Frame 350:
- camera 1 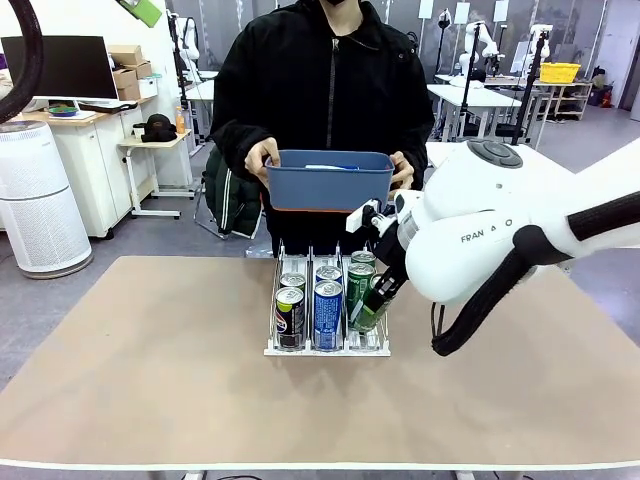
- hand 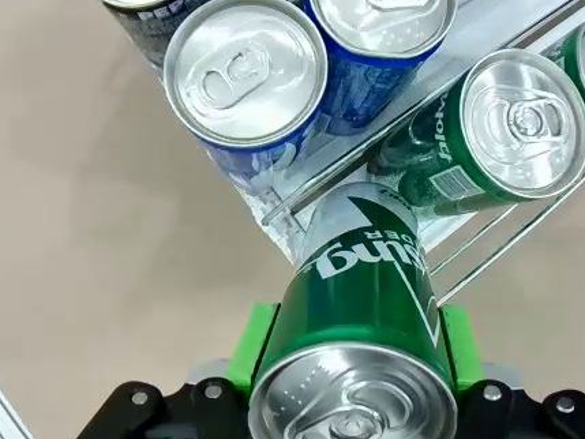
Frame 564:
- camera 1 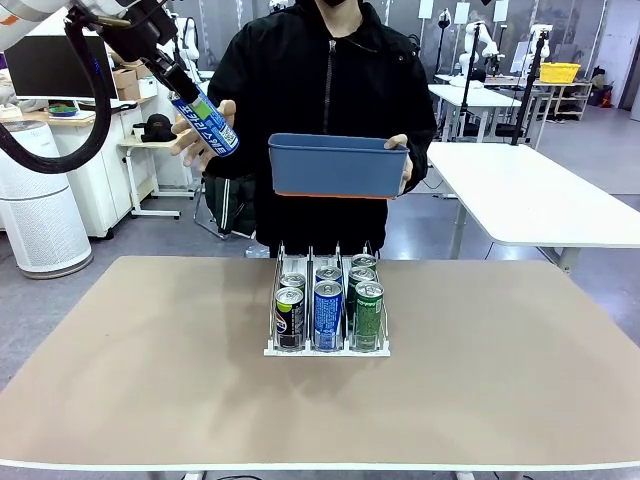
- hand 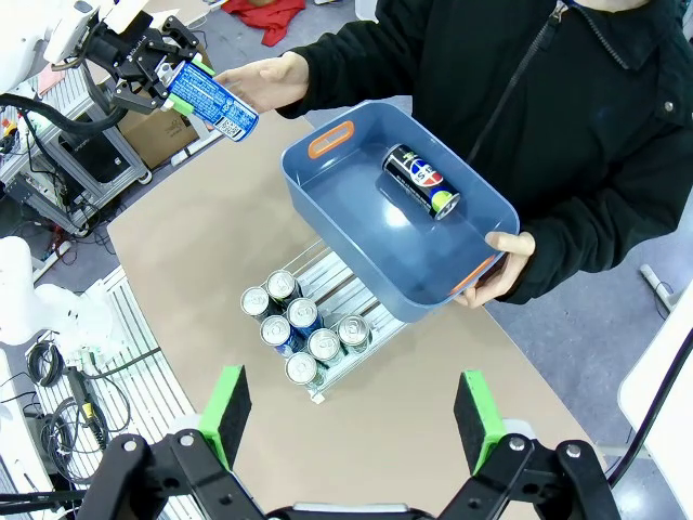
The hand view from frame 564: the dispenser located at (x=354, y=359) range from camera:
733 mm
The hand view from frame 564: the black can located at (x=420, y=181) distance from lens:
518 mm
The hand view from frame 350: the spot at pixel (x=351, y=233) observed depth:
148 mm
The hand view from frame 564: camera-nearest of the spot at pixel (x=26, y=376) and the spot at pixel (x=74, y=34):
the spot at pixel (x=74, y=34)
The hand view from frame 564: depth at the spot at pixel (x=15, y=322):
607 mm
